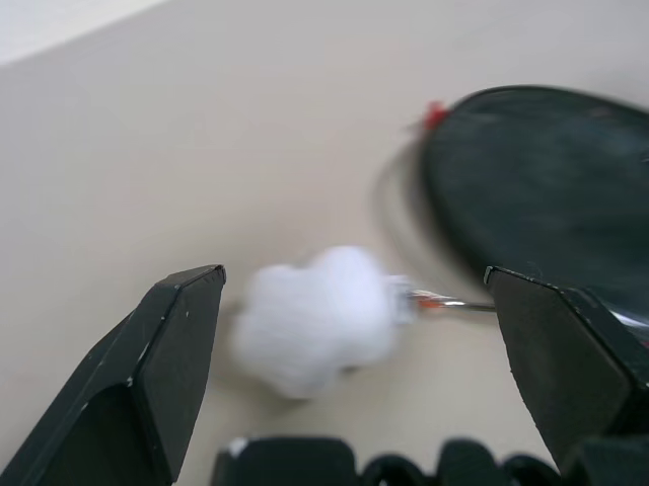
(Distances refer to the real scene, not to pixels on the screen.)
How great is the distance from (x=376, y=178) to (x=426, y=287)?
0.078 meters

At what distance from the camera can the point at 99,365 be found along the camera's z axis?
0.061 metres

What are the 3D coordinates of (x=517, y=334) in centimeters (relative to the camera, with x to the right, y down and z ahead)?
(4.4, 2.1, 9.1)

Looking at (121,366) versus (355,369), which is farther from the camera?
(355,369)

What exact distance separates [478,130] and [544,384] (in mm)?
196

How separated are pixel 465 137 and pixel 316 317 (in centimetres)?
16.1

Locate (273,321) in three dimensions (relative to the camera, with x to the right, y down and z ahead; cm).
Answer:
(-1.8, 2.6, 13.7)

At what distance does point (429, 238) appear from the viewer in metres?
0.208

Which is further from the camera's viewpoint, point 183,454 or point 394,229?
point 394,229

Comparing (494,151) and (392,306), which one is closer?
(392,306)

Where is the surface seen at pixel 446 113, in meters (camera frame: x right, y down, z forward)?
(0.077, -0.083, 0.252)

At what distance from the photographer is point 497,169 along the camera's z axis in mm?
220

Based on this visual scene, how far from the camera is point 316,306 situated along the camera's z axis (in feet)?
0.451

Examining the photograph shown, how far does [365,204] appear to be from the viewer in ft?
0.734

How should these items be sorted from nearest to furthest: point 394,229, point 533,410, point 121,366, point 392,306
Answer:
point 121,366, point 533,410, point 392,306, point 394,229

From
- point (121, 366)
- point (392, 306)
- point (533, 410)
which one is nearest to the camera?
point (121, 366)

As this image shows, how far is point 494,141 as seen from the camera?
23.5 cm

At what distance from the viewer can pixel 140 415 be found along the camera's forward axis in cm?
6.1

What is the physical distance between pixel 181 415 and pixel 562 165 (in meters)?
0.237

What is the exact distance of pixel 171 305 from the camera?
0.071 metres

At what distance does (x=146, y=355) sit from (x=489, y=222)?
0.574ft

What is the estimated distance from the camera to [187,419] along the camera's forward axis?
0.242 feet
